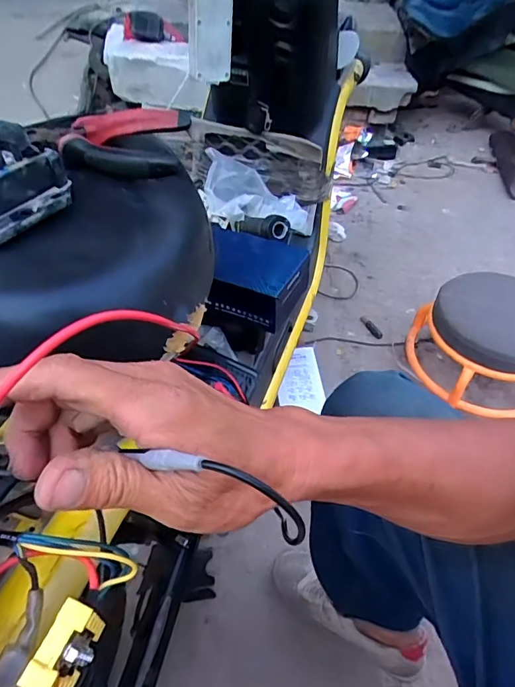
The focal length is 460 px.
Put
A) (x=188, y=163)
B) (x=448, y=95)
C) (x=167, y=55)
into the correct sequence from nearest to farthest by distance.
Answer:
(x=188, y=163), (x=167, y=55), (x=448, y=95)

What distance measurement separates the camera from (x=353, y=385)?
445mm

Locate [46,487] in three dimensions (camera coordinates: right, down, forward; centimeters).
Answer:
(-8.0, 5.5, 17.5)

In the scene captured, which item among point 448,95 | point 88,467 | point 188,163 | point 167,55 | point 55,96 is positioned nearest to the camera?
point 88,467

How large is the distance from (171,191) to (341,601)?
59.8 cm

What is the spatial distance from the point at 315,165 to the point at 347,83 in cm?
16.8

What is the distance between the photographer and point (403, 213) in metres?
1.55

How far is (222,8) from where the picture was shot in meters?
0.63

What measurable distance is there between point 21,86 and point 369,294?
4.255ft

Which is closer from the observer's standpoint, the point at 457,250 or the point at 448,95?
the point at 457,250

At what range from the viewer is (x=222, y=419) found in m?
0.22

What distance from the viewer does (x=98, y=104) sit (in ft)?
5.20

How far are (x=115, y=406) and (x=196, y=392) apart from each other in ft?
0.13

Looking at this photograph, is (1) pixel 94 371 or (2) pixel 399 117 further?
(2) pixel 399 117

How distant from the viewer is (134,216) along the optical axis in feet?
0.99

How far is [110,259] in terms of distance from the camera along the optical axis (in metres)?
0.27

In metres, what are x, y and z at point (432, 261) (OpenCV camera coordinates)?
(0.523, -0.244, 1.375)

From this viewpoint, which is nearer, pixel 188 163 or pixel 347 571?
pixel 347 571

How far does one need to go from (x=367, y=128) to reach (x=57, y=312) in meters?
1.78

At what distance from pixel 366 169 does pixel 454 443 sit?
157.3cm

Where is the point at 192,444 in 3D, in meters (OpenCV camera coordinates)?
(-0.029, 0.045, 0.204)

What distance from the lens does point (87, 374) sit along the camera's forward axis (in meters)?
0.20

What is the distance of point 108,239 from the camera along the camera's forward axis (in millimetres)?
278
